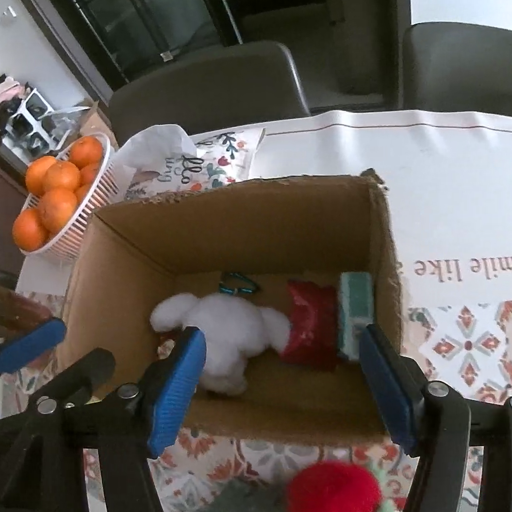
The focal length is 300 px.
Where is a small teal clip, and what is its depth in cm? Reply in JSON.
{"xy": [238, 285], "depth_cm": 31.6}
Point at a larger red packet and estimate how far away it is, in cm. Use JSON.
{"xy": [311, 326], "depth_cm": 24.2}
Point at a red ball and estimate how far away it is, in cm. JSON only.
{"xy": [333, 496], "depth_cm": 16.6}
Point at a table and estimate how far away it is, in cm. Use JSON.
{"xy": [495, 190], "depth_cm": 30.4}
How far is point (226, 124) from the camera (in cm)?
46.2
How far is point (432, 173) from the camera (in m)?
0.336
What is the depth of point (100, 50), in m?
1.054
